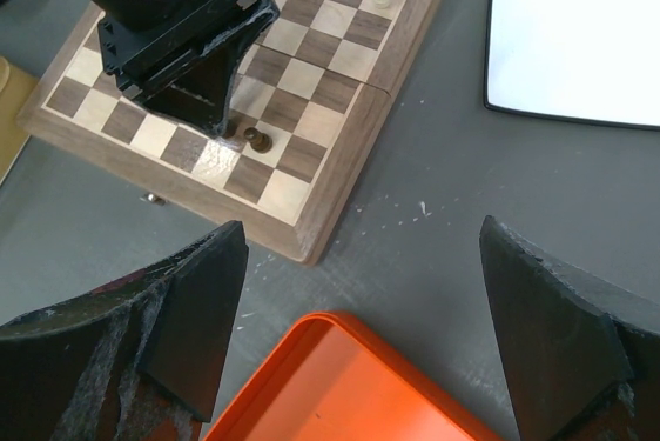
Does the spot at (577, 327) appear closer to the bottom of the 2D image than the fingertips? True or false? True.
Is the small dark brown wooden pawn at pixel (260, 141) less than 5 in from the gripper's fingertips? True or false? False.
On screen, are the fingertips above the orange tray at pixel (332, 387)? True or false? True.
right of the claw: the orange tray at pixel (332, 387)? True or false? False.
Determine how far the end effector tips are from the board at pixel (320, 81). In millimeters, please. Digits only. 234
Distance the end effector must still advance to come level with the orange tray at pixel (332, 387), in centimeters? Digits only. 0.9
